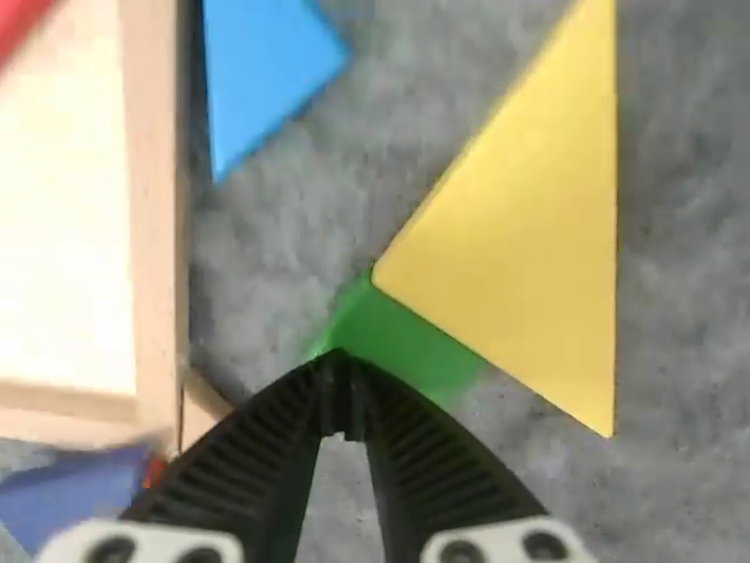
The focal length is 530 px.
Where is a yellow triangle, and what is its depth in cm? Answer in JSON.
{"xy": [533, 259], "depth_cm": 10.7}
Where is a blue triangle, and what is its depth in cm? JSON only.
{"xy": [259, 60], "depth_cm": 9.0}
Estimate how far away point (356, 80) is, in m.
0.100
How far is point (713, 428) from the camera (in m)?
0.130
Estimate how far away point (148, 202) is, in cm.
10.1
